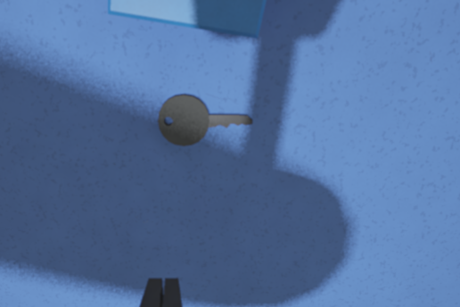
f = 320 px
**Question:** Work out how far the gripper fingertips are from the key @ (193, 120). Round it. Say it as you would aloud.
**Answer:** Seven centimetres

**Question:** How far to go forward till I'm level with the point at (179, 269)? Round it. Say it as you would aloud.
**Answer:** Five centimetres

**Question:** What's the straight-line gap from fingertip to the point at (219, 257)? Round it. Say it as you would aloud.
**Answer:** Seven centimetres

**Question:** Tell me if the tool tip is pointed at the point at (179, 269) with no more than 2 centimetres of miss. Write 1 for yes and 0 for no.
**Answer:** 0

